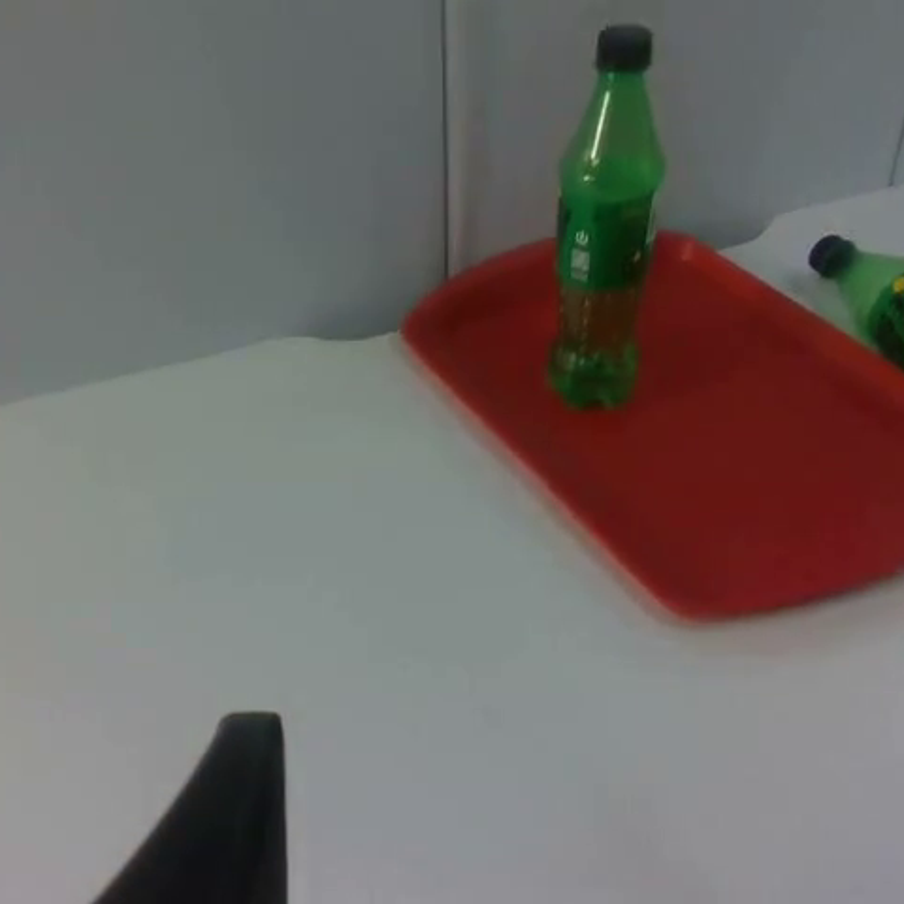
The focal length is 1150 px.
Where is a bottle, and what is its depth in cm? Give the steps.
Location: (614, 168)
Edges: (559, 209), (655, 223)
Span in the image = √((655 − 559)² + (223 − 209)²) = 97 px
Physical span ≈ 5.5 cm
Depth = focal length × physical span / span in the image = 1150 × 5.5 / 97 = 65.2 cm
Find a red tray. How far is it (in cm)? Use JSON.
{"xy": [744, 488], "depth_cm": 69.1}
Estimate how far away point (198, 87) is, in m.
0.734
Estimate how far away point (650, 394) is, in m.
0.772
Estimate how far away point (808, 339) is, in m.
0.800
